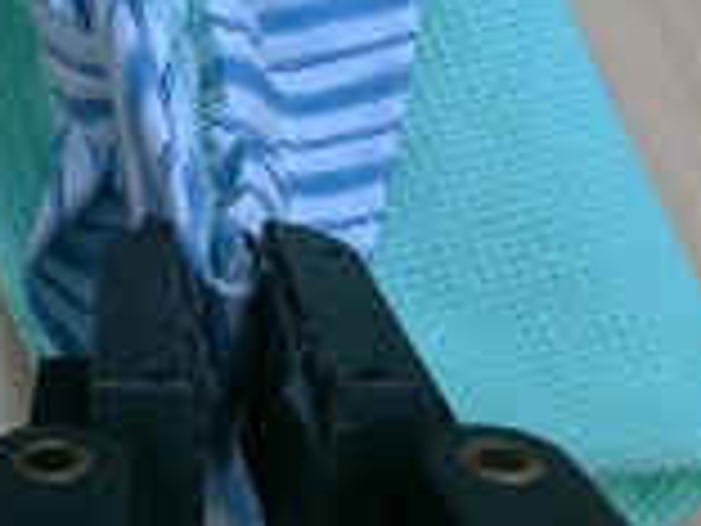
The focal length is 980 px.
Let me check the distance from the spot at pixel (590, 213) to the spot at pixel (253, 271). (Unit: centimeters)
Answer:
10.5 centimeters.
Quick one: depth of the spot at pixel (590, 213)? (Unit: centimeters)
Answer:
18.7 centimeters.
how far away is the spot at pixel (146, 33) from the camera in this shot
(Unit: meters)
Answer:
0.097 meters.
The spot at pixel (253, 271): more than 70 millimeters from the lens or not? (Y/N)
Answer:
Y.
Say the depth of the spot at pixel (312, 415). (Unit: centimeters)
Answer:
7.8 centimeters.
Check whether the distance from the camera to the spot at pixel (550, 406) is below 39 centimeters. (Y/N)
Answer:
Y.
